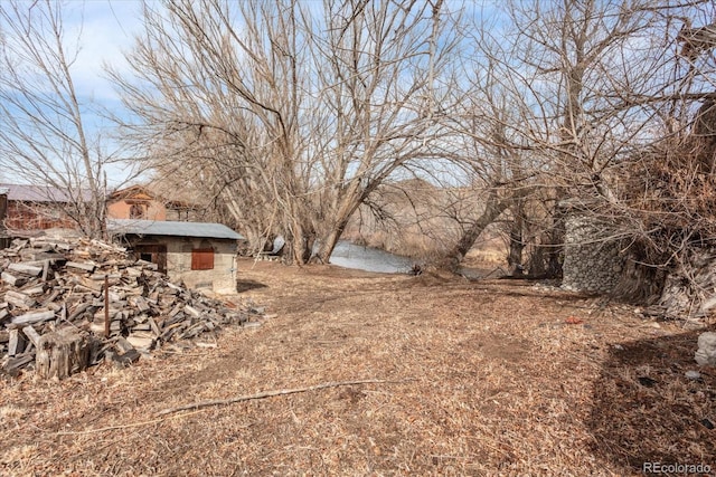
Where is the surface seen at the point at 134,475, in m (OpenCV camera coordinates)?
(-1.66, 1.77, 2.70)

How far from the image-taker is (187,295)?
705 cm

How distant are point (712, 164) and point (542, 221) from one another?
17.6 ft

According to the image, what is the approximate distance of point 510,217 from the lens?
1302 cm

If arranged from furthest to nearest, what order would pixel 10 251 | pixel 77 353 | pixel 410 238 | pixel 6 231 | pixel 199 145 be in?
pixel 410 238 > pixel 199 145 > pixel 6 231 > pixel 10 251 > pixel 77 353

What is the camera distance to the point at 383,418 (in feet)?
11.2

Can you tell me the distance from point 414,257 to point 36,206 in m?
14.1

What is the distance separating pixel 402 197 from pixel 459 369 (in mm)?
11972

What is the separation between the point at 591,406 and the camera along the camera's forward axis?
11.3 ft

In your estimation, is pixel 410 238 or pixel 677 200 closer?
pixel 677 200

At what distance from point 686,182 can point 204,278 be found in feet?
34.2

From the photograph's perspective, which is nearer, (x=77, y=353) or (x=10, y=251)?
(x=77, y=353)

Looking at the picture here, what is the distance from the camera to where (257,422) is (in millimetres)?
3406

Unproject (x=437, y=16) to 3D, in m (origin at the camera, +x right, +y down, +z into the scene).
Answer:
(0.81, -2.24, 3.65)

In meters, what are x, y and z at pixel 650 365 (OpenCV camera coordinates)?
(3.38, 1.47, 4.18)

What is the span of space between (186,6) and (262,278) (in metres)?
8.75

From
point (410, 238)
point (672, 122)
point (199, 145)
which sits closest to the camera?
point (672, 122)

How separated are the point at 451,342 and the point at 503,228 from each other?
9.09 m

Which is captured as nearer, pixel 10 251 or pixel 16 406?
pixel 16 406

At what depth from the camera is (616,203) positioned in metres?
5.23

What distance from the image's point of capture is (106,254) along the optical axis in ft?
22.2

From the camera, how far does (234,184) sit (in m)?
18.9

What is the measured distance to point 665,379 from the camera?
380 cm
